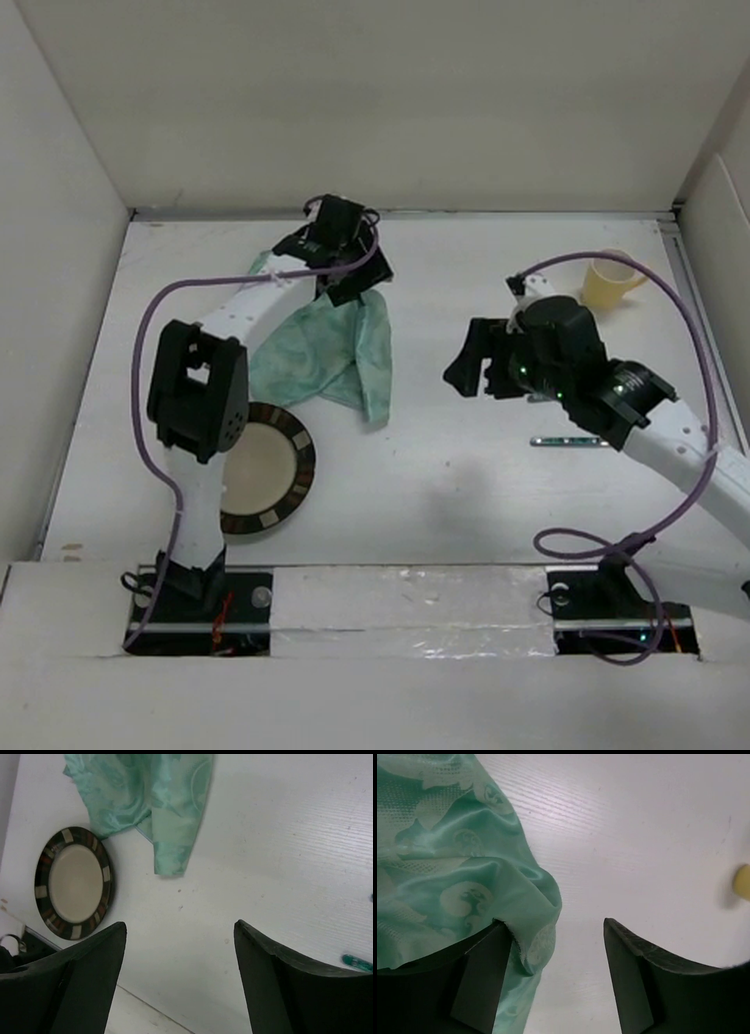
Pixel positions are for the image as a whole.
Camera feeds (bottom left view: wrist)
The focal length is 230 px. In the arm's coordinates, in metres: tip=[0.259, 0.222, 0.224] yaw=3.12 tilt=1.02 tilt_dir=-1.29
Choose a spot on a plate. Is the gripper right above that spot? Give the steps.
Plate: pixel (73, 882)
Where the gripper would land: (245, 918)
Gap right in the picture ≈ -0.345 m
Gap up in the picture ≈ 0.072 m
Picture right, in the arm's axes = (cos(yaw), sin(yaw)) = (cos(3.12), sin(3.12)) = (-1.000, 0.022)
Picture up, in the arm's axes = (-sin(yaw), cos(yaw)) = (-0.022, -1.000)
Move = gap right · picture right + gap up · picture up = -0.345 · (-1.000, 0.022) + 0.072 · (-0.022, -1.000) = (0.343, -0.080) m
Target = tip + move = (0.259, 0.222) + (0.343, -0.080) = (0.602, 0.142) m
Length of the move = √(0.343² + (-0.080)²) = 0.352 m
Lined up (within 0.02 m)? 0.352 ≥ 0.02, so no
